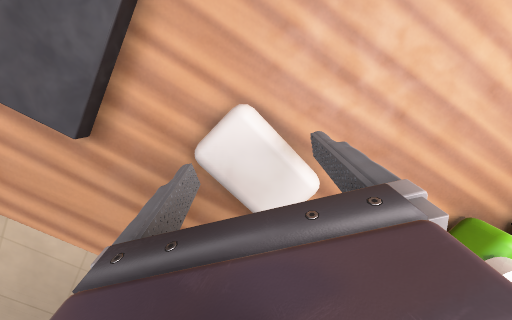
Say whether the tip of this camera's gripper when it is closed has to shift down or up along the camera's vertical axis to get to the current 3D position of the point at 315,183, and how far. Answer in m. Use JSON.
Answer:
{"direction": "down", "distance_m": 0.027}

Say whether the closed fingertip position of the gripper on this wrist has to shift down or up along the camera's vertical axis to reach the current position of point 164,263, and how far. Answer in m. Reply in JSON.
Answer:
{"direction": "down", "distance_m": 0.033}

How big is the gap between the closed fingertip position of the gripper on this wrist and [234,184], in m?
0.052

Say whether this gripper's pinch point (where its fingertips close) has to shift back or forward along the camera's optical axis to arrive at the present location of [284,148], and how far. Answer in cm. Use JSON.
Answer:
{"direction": "forward", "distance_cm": 3.2}

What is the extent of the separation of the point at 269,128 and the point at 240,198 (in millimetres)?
87

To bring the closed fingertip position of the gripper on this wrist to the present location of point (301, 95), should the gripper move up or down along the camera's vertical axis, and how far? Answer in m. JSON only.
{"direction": "up", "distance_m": 0.075}

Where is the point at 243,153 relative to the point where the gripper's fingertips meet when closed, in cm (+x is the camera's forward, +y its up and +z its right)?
(2.9, 0.7, -1.1)

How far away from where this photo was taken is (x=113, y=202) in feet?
0.872

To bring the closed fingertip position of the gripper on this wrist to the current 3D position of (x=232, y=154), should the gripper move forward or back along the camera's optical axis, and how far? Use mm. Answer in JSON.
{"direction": "forward", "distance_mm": 29}

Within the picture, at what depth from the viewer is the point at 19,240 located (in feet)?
3.734

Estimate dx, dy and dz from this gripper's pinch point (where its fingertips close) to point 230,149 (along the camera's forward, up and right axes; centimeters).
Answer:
(2.7, 1.1, -2.4)

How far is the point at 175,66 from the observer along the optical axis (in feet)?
0.725

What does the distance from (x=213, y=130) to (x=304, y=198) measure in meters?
0.129

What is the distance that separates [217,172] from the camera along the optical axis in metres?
0.221

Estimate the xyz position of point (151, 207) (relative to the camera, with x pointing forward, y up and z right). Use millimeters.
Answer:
(123, -29, -65)

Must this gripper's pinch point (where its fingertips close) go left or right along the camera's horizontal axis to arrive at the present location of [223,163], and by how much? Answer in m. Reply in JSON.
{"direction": "left", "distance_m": 0.033}

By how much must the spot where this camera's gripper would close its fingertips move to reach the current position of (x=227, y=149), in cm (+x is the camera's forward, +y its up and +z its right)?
(2.7, 1.1, -2.8)

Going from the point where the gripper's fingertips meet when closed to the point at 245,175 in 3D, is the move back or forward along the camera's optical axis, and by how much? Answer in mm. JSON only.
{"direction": "forward", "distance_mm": 36}

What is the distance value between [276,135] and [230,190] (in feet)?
0.270

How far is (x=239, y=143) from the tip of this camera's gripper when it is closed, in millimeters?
34
